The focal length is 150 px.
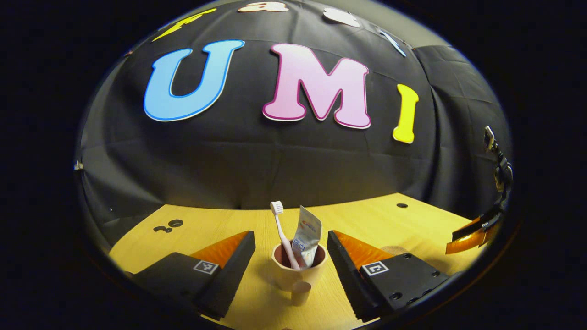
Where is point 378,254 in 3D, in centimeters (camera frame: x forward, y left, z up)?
(8.1, -6.6, -7.6)

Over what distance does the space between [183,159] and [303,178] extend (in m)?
0.39

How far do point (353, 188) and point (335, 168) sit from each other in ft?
0.45

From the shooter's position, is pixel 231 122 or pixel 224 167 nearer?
pixel 231 122

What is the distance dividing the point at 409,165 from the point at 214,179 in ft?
2.79

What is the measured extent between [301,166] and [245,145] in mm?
178

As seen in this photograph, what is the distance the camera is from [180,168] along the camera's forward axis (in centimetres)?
36.3

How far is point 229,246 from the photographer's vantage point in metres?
0.10

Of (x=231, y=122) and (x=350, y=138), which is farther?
(x=350, y=138)

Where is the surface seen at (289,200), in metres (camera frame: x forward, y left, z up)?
(0.490, 0.012, -0.123)

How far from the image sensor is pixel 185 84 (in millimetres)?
260

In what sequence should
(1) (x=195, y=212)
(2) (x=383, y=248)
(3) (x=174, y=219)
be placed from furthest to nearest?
1. (1) (x=195, y=212)
2. (3) (x=174, y=219)
3. (2) (x=383, y=248)

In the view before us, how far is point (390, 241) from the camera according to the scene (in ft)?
0.92

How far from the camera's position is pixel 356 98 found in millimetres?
399

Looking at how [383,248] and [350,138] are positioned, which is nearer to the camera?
[383,248]

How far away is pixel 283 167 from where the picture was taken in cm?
43.5

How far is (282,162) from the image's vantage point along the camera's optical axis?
42.8 cm

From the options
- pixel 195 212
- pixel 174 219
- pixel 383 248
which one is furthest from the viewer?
pixel 195 212

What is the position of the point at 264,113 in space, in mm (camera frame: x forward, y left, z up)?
(357, 74, 164)

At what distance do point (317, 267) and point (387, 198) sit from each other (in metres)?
0.59

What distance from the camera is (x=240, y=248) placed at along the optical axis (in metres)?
0.10

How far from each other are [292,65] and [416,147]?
2.311 ft

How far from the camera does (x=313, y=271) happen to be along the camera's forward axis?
0.500 ft
